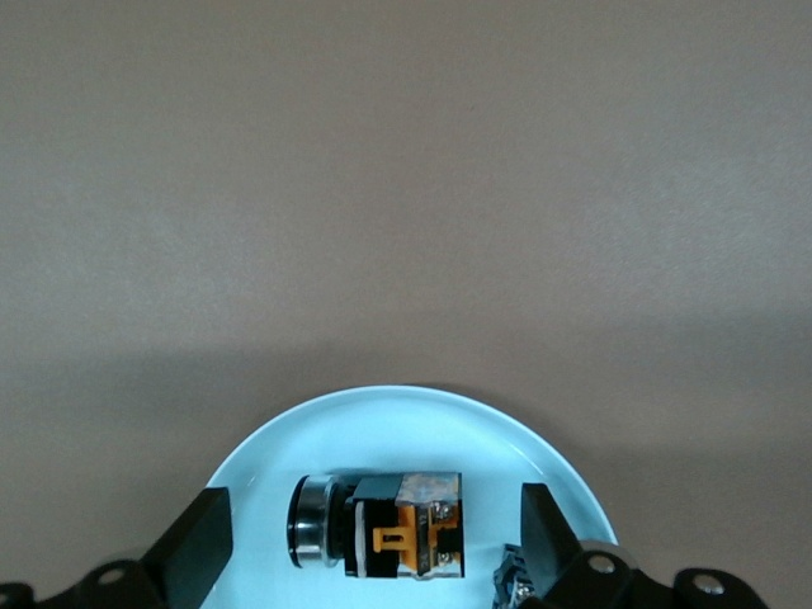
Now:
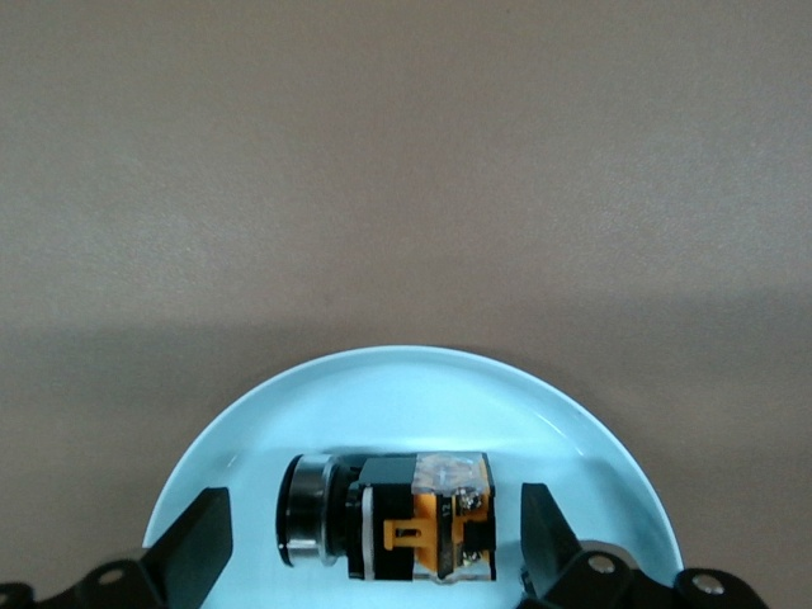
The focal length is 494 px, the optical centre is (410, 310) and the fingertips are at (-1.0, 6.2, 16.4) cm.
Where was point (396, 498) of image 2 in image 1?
[383, 510]
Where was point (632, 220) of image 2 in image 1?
[580, 276]
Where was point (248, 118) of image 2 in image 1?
[262, 198]
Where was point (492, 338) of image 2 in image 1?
[465, 375]
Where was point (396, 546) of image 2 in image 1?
[383, 549]
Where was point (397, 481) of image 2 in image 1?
[384, 496]
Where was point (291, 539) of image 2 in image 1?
[299, 545]
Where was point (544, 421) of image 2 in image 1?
[510, 446]
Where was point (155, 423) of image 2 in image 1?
[187, 449]
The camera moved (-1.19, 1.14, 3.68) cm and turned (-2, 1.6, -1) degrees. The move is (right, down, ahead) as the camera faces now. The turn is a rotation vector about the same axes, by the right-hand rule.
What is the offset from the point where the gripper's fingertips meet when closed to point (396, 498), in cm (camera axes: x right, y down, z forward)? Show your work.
In image 1: (383, 510)
Lens distortion: small
With the camera's turn undone = (383, 510) rotated by (2, -1.6, 1) degrees = (366, 490)
Disparity in x = 366 - 396 = -30 px
Pixels from centre = 366 - 410 = -44 px
Depth = (focal length * move right - pixels from centre * move ahead) / disparity = (494 * (-1.19) - (-44) * 3.68) / (-30) = (-587.86 - (-161.92)) / (-30) = -425.94 / (-30) = 14.2 cm
Right of the camera = (x - centre x) * depth / focal length = (396 - 410) * 14.2 / 494 = -0.4 cm
Down from the camera = (y - centre y) * depth / focal length = (498 - 310) * 14.2 / 494 = 5.4 cm
Offset = (right, down, depth) - fingertips = (-0.4, 5.4, 14.2) - (-1.0, 6.2, 16.4) = (0.6, -0.8, -2.2) cm
Between the fingers? yes
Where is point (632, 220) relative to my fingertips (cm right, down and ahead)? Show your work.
In image 1: (580, 276)
Lens distortion: small
With the camera's turn undone = (580, 276) rotated by (2, -1.6, 1) degrees = (566, 262)
Disparity in x = 566 - 632 = -66 px
Pixels from centre = 566 - 410 = 156 px
Depth = (focal length * move right - pixels from centre * move ahead) / disparity = (494 * (-1.19) - 156 * 3.68) / (-66) = (-587.86 - 574.08) / (-66) = -1161.94 / (-66) = 17.6 cm
Right of the camera = (x - centre x) * depth / focal length = (632 - 410) * 17.6 / 494 = 7.9 cm
Down from the camera = (y - centre y) * depth / focal length = (220 - 310) * 17.6 / 494 = -3.2 cm
Offset = (right, down, depth) - fingertips = (7.9, -3.2, 17.6) - (-1.0, 6.2, 16.4) = (8.9, -9.4, 1.2) cm
Between the fingers? no
